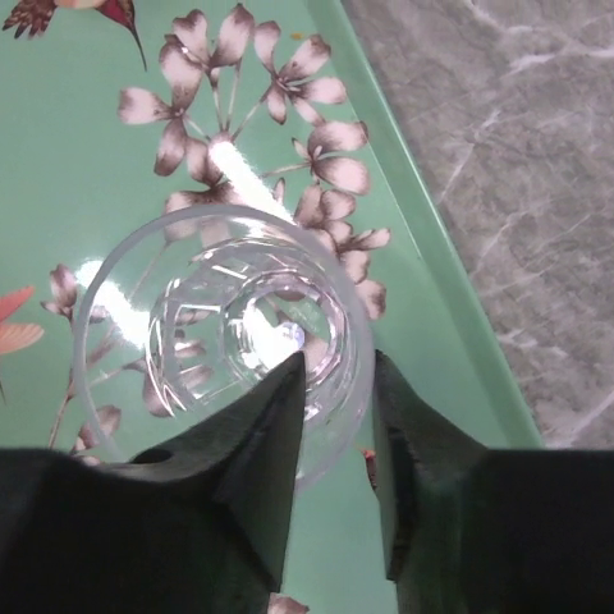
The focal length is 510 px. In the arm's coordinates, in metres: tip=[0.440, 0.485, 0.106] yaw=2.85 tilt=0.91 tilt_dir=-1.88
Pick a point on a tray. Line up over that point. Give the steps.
Tray: pixel (65, 178)
Where the gripper would land: (342, 351)
Error right in the picture ≈ -0.126 m
Error up in the picture ≈ 0.079 m
Picture right, in the arm's axes = (cos(yaw), sin(yaw)) = (cos(2.85), sin(2.85)) = (-0.958, 0.287)
Picture up, in the arm's axes = (-sin(yaw), cos(yaw)) = (-0.287, -0.958)
Move = error right * picture right + error up * picture up = -0.126 * (-0.958, 0.287) + 0.079 * (-0.287, -0.958) = (0.098, -0.112) m
Goal = tip + move = (0.440, 0.485) + (0.098, -0.112) = (0.538, 0.373) m
Distance to move = sqrt(0.098^2 + (-0.112)^2) = 0.149 m
Lined up before the move (within 0.02 m)? 0.149 >= 0.02, so no
